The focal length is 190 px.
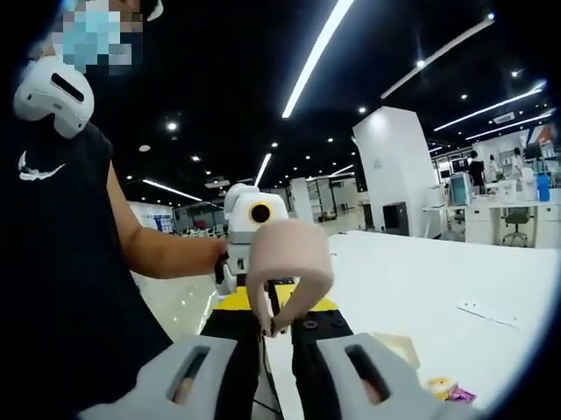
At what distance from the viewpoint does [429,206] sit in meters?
2.12

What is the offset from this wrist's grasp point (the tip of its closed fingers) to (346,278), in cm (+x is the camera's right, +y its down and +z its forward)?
(33.4, 27.7, 71.5)

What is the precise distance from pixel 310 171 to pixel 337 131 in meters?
1.75

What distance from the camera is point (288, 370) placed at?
0.35 metres

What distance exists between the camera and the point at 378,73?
184.2cm

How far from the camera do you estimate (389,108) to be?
2449 millimetres

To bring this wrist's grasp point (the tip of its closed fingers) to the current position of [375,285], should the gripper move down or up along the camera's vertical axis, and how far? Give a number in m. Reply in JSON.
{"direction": "down", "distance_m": 0.263}

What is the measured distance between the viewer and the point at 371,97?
8.100 feet

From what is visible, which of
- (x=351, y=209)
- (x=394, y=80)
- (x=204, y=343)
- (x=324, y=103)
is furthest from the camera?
(x=351, y=209)

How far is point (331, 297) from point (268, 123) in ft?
10.60

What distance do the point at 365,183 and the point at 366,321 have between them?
11.456 ft

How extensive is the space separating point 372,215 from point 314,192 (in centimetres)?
235.4

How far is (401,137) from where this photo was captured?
96.69 inches

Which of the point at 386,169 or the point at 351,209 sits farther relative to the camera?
the point at 351,209

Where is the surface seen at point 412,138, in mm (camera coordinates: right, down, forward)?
(2433, -1338, 2501)

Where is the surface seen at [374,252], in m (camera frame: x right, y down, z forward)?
(0.644, 0.266, 1.094)

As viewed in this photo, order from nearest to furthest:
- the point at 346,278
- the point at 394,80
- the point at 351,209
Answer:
the point at 346,278 < the point at 394,80 < the point at 351,209

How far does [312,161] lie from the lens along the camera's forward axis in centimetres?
524.2

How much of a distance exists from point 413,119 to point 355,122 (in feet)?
4.21

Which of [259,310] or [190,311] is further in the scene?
[190,311]

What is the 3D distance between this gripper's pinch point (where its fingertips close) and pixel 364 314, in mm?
564

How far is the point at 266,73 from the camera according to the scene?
1.91 m

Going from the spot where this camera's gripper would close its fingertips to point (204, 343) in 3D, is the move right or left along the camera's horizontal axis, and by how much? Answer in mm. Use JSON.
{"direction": "left", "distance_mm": 39}

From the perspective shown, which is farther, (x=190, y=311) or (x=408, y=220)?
(x=408, y=220)

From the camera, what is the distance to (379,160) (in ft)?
9.57

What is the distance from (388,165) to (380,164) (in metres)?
0.20

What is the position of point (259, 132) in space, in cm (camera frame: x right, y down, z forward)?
(-35.7, -160.4, 346.1)
